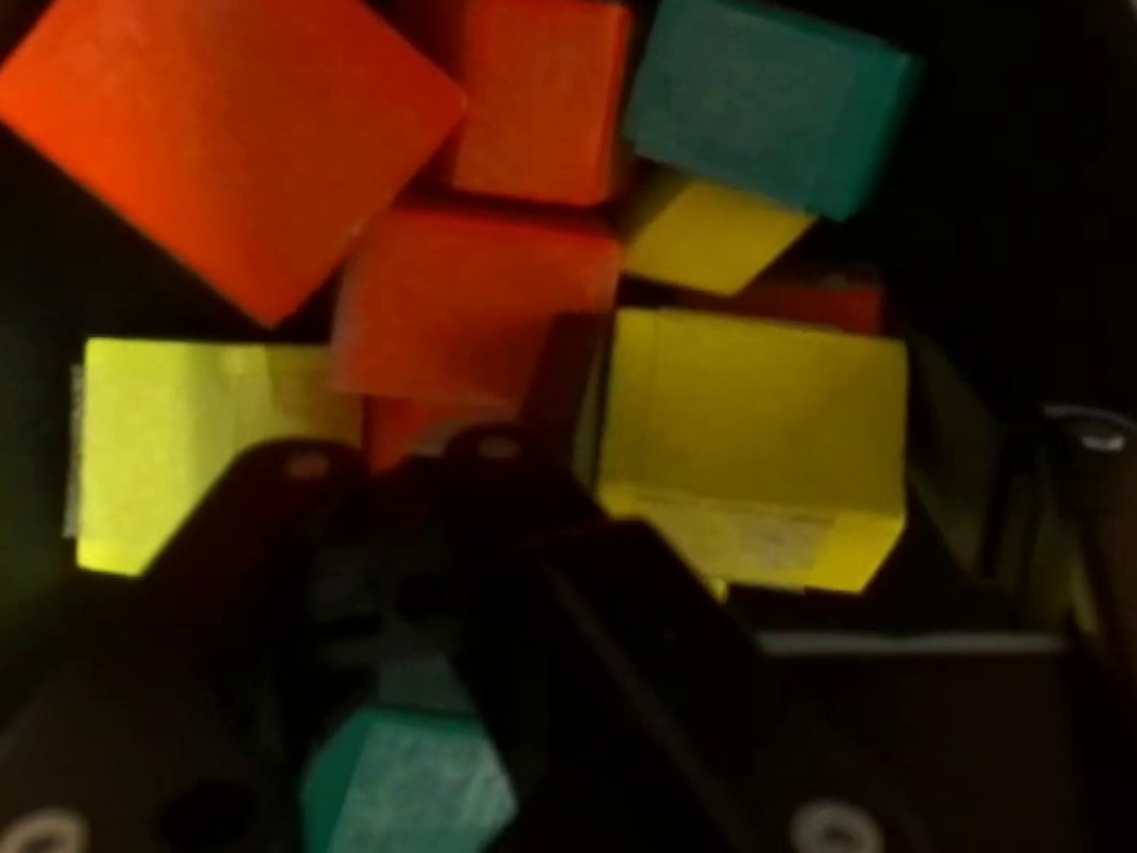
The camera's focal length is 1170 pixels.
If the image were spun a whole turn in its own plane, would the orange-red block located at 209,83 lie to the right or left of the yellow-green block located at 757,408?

Left

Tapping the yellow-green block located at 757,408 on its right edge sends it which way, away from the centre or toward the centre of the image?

Toward the centre

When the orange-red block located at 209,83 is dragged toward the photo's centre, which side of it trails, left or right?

Left

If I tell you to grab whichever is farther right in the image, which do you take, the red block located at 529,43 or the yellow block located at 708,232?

The yellow block

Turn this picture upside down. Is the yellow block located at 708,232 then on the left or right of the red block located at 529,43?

Left

